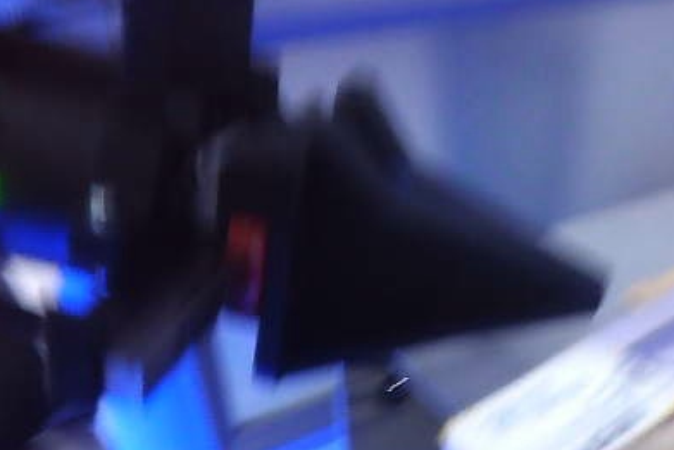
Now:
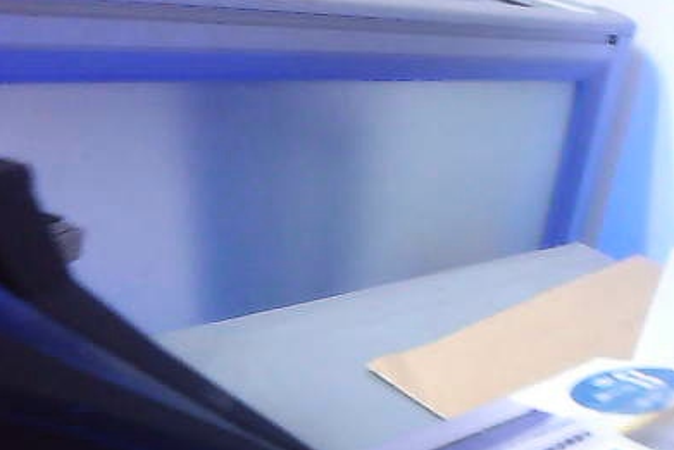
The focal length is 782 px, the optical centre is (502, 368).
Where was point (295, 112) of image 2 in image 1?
[526, 43]
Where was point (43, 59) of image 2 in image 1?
[326, 17]
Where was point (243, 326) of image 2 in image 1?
hidden
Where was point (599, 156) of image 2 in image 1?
out of view
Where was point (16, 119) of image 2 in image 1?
[304, 73]
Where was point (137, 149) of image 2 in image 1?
[395, 91]
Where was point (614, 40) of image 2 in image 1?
out of view
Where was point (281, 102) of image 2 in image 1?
[514, 34]
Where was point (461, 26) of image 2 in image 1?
out of view
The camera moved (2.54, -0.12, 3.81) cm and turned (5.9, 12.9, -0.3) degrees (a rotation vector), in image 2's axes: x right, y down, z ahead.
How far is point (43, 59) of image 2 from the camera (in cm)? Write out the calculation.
In image 1: (326, 17)
Lens distortion: small
Corrected for the turn = (326, 17) rotated by (-5.9, -12.9, 0.3) degrees = (141, 85)
Disparity in x = 141 - 43 = 98 px
Pixels from centre = 141 - 502 = -361 px
Depth = (focal length * move right - pixels from centre * move ahead) / disparity = (782 * 2.54 - (-361) * 3.81) / 98 = (1986.28 - (-1375.41)) / 98 = 3361.69 / 98 = 34.3 cm
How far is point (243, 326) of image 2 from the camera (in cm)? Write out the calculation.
In image 1: hidden, so can't triangulate
Depth ≈ 30.5 cm
